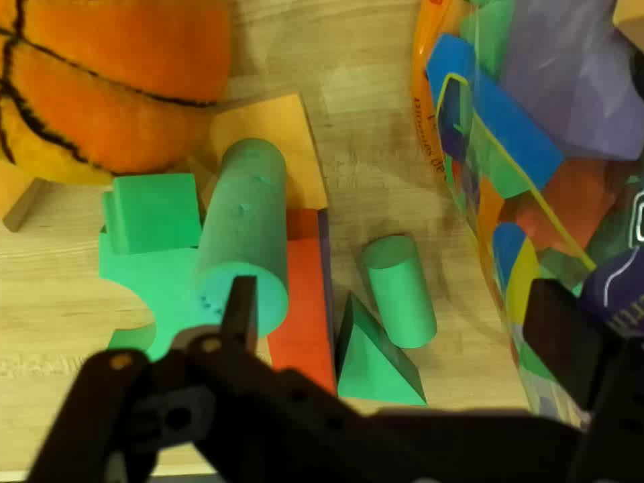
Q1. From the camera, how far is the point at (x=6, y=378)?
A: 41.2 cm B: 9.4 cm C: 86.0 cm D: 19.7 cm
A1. A

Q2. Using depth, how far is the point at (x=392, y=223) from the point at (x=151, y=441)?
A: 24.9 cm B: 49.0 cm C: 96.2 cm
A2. A

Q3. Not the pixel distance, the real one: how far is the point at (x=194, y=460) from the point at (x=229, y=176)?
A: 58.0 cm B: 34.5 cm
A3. B

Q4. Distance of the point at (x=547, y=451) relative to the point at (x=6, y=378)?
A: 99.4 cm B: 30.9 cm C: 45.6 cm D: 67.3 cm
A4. C

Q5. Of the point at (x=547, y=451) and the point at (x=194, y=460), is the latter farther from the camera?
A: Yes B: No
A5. A

